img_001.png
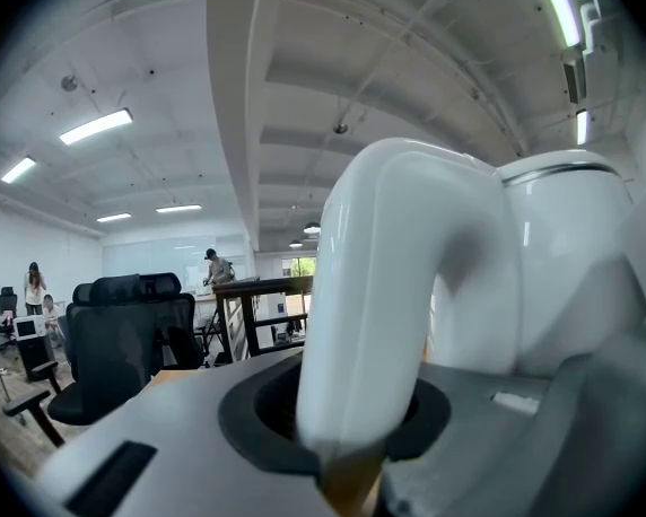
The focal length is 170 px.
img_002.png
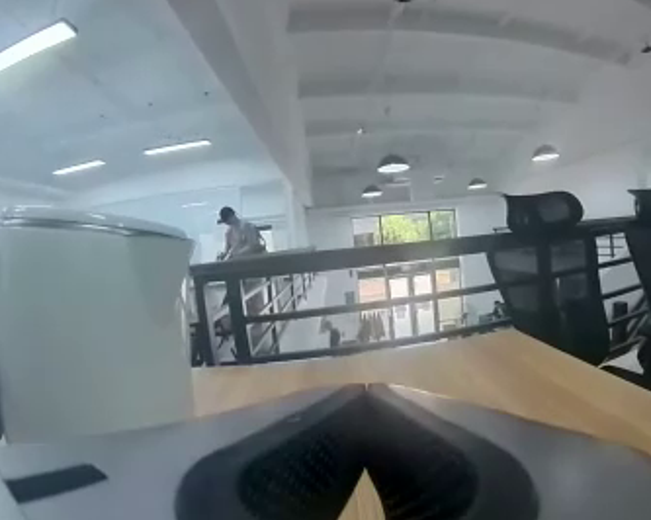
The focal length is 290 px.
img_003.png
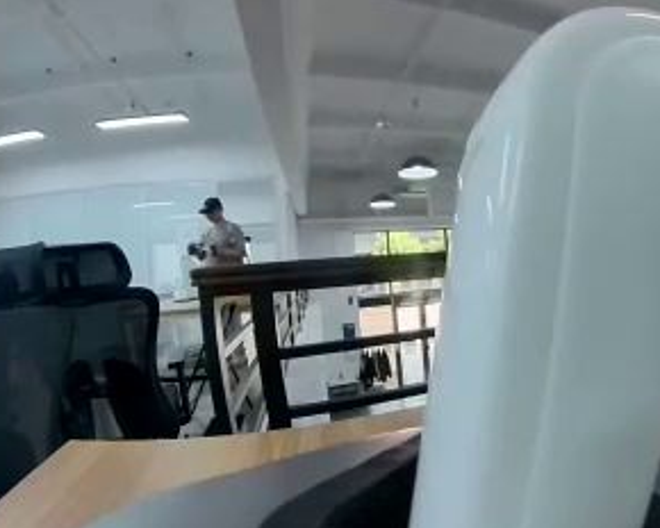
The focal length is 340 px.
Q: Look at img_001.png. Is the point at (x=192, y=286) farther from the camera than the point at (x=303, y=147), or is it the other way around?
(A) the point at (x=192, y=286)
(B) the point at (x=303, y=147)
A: (A) the point at (x=192, y=286)
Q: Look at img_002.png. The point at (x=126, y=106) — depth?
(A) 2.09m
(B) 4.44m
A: (B) 4.44m
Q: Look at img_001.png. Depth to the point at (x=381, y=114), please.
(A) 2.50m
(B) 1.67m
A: (A) 2.50m
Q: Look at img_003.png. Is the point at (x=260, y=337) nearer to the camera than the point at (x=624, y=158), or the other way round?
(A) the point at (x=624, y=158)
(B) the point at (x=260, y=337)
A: (A) the point at (x=624, y=158)
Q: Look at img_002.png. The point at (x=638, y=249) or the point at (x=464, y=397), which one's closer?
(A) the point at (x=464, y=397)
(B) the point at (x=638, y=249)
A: (A) the point at (x=464, y=397)
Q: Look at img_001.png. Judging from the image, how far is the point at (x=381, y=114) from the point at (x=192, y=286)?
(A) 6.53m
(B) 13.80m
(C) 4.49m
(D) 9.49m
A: (A) 6.53m
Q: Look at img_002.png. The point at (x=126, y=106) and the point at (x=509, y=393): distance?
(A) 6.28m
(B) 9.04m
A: (A) 6.28m
